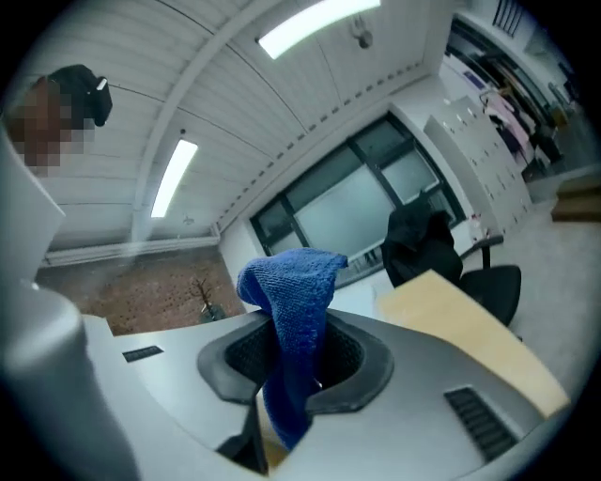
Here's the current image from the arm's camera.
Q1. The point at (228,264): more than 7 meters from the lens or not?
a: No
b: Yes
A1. a: No

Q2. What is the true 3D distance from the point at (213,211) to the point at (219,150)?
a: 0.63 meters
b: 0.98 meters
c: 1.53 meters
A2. c: 1.53 meters

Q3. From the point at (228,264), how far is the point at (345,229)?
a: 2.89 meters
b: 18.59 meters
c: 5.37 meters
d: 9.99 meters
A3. a: 2.89 meters

